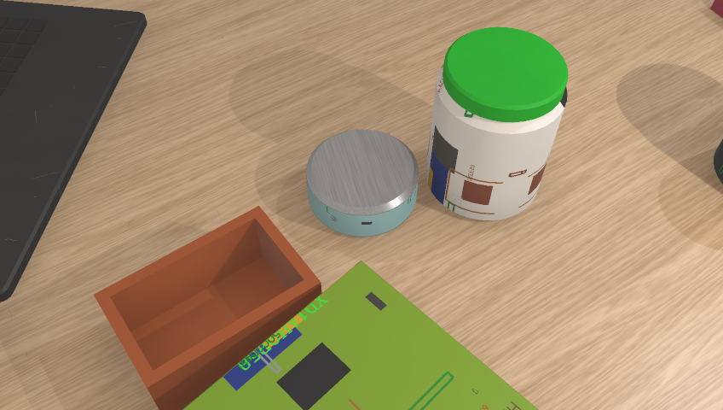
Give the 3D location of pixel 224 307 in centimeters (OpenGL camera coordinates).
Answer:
(-9.5, -7.1, -48.6)

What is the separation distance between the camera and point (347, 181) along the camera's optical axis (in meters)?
0.515

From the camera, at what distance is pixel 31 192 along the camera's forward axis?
536 mm

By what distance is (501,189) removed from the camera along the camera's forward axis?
501 mm

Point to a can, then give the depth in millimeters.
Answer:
(362, 182), 514 millimeters

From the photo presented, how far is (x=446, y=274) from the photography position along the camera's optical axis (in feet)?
1.664

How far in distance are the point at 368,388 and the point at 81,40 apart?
44.4cm

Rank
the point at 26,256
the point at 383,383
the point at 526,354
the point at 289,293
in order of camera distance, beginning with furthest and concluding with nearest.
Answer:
the point at 26,256 > the point at 526,354 > the point at 289,293 > the point at 383,383

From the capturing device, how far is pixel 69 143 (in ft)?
1.863

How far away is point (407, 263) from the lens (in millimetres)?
513

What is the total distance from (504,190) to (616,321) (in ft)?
0.390

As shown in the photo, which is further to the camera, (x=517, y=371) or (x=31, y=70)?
(x=31, y=70)

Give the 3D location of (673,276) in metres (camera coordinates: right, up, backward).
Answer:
(0.226, -0.052, -0.508)

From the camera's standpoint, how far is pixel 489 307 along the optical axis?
0.490 metres

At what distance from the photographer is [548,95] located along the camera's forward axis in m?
0.450

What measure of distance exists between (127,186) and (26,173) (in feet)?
0.252

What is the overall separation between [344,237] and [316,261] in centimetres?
3.0

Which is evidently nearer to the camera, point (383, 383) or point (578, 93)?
point (383, 383)
